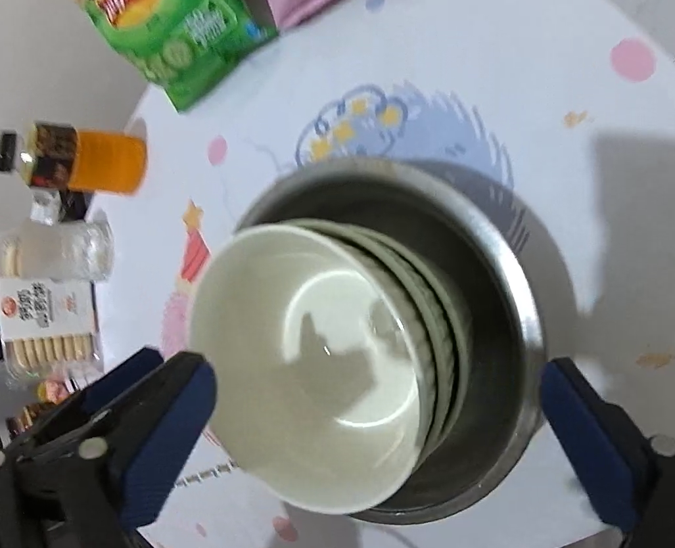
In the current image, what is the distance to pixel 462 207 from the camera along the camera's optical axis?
0.149 m

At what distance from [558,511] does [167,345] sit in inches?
14.38

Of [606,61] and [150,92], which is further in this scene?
[150,92]

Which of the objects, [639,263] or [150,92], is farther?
[150,92]

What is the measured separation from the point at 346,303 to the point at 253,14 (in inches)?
9.90

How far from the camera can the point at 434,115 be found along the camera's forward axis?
20.9cm

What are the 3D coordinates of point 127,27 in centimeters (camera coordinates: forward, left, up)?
(24.0, 17.0, 18.5)

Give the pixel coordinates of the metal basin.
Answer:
(500, 297)

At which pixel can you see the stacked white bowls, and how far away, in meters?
(323, 363), 0.197 meters

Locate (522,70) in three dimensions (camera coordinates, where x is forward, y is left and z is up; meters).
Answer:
(0.178, -0.096, 0.107)

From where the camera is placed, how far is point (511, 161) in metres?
0.187

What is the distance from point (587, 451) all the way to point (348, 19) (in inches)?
10.79

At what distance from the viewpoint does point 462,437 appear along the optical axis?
180 mm

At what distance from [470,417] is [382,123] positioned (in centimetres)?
17.1

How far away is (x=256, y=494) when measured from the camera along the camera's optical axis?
0.325m

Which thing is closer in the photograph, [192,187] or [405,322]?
[405,322]

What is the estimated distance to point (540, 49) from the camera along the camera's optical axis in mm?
170

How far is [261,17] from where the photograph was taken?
10.68 inches

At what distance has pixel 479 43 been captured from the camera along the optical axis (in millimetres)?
189
